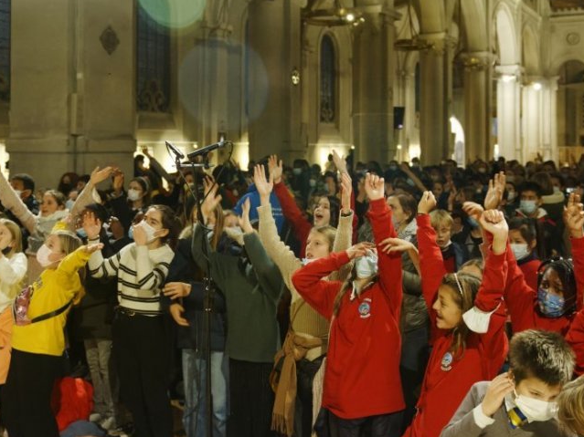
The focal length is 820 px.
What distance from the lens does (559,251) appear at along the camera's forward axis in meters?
7.30

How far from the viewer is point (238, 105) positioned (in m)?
20.0

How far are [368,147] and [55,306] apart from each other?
523 inches

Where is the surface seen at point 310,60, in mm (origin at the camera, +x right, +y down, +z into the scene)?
(548, -4665, 24367)

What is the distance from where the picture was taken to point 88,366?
20.7 feet

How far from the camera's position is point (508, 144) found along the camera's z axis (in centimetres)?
2891

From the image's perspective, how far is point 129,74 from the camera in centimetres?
1013

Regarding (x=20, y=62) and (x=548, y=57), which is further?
(x=548, y=57)

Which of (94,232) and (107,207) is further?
(107,207)

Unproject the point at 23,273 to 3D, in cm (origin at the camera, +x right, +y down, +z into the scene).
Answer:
(-167, 34, 513)

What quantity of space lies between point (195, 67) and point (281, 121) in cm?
614

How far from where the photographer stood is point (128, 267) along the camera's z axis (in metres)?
5.23

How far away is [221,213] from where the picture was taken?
4.78 meters

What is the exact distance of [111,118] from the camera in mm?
9919

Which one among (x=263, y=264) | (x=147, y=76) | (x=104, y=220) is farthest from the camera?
(x=147, y=76)

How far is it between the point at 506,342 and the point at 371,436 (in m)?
0.88

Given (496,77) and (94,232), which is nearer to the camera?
(94,232)

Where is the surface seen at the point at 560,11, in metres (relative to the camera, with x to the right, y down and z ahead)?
(10.96, -8.45, 33.36)

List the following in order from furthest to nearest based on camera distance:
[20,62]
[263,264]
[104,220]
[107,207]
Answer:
[20,62], [107,207], [104,220], [263,264]

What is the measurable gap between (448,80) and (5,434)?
17.5 meters

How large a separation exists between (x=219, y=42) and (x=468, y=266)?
16322 mm

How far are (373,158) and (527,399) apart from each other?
1505 centimetres

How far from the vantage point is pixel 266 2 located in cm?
1359
